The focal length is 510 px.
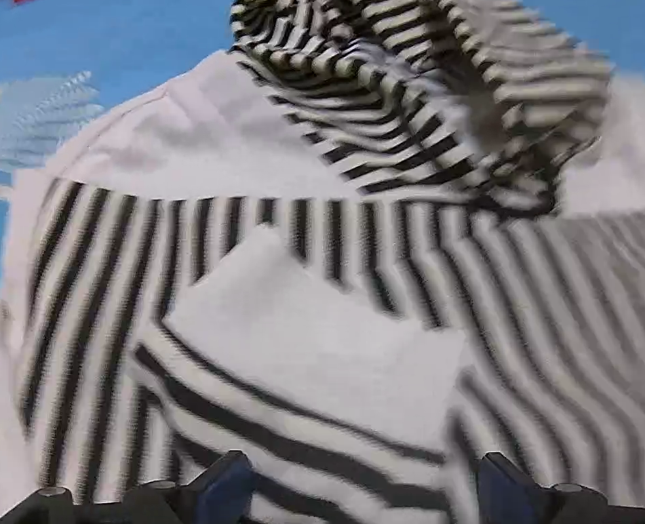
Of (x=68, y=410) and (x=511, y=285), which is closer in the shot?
(x=68, y=410)

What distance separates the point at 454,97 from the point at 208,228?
0.177 m

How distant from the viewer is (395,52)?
0.358 m

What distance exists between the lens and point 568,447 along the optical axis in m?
0.180

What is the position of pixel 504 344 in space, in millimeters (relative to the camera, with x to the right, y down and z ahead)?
(80, 35, 210)

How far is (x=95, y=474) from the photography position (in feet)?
0.552

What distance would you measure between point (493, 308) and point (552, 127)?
0.121 m

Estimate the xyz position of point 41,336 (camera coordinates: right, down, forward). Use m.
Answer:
(-0.130, 0.029, 0.204)

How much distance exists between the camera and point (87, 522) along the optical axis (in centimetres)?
7.8

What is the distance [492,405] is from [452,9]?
24.7 centimetres

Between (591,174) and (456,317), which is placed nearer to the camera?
(456,317)

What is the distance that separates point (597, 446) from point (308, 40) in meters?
0.316

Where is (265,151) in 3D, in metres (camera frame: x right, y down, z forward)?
(-0.033, -0.064, 0.286)

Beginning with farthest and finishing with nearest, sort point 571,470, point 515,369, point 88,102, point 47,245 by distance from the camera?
point 88,102 > point 47,245 > point 515,369 > point 571,470

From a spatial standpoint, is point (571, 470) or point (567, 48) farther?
point (567, 48)

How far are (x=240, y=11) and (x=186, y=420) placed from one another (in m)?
0.284

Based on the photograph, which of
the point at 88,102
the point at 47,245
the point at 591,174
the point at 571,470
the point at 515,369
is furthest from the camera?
the point at 88,102

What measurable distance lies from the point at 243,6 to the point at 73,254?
0.708ft

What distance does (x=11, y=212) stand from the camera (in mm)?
257

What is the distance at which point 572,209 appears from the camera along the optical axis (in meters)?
0.266

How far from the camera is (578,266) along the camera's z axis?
240 mm

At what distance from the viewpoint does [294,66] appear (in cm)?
31.4

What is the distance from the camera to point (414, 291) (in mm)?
225
